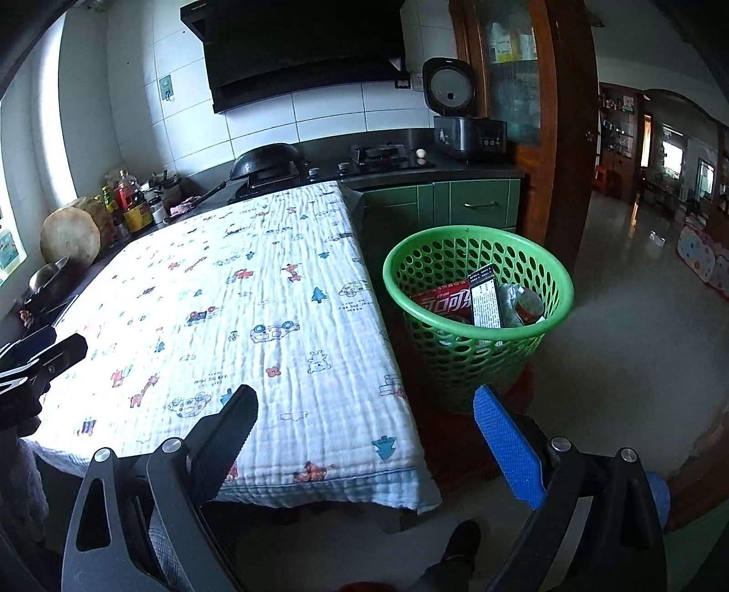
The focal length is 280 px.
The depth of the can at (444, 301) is 40 centimeters.
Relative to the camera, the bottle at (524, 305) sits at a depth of 36 centimeters.
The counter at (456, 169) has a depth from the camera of 85 centimeters.
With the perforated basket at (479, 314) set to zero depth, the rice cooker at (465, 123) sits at 48 centimeters.
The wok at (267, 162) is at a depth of 92 centimeters.
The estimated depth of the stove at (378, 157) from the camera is 99 centimeters.
